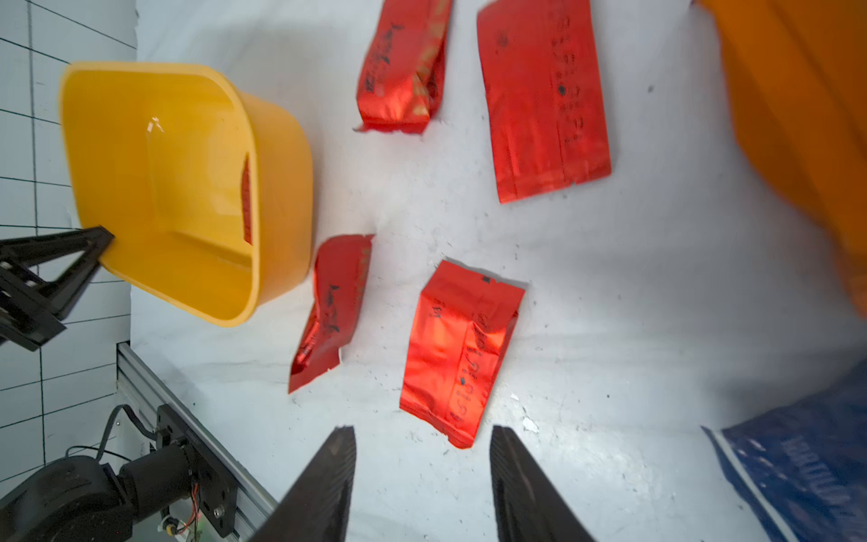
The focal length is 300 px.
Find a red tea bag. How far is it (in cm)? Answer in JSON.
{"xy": [465, 322], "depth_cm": 17.0}
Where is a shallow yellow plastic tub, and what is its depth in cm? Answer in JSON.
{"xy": [164, 132], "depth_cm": 30.7}
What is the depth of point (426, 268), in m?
0.203
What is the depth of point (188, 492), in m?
0.370
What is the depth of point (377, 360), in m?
0.228
